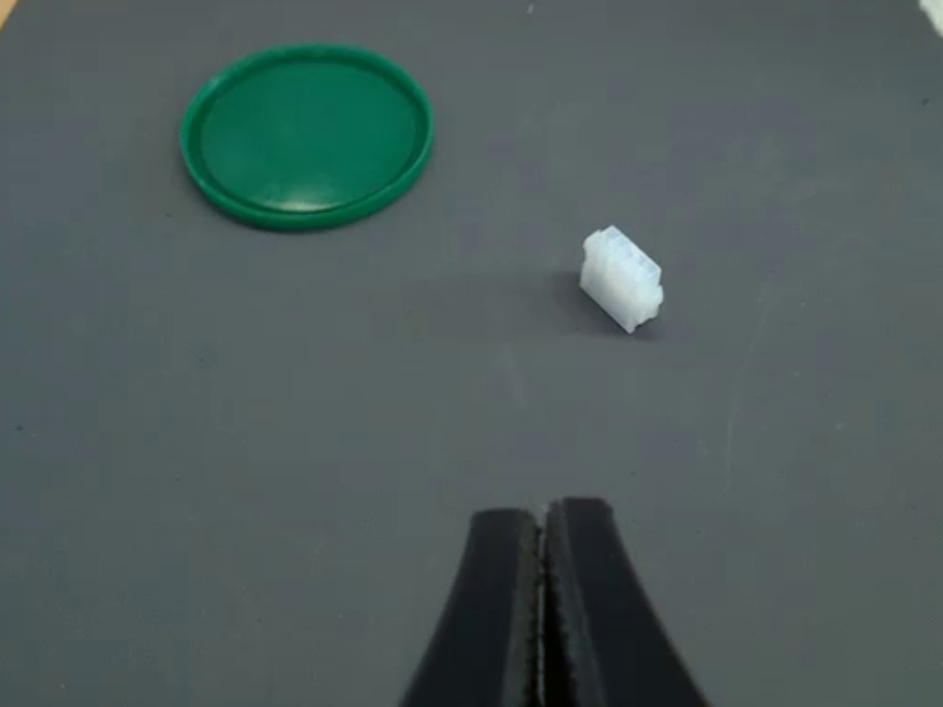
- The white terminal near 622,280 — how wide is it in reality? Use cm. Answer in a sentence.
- The width of the white terminal near 622,280 is 3.2 centimetres.
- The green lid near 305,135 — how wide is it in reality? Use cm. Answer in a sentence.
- The width of the green lid near 305,135 is 8.8 centimetres.
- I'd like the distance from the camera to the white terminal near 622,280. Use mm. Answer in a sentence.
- The white terminal near 622,280 has a depth from the camera of 351 millimetres.
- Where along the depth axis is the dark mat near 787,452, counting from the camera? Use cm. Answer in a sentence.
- The dark mat near 787,452 lies at roughly 33.1 centimetres from the camera.
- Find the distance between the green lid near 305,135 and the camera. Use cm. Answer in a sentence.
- The distance from the camera to the green lid near 305,135 is 40.3 centimetres.
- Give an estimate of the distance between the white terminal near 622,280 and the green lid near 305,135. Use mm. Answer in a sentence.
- The real-world distance between the white terminal near 622,280 and the green lid near 305,135 is approximately 130 millimetres.
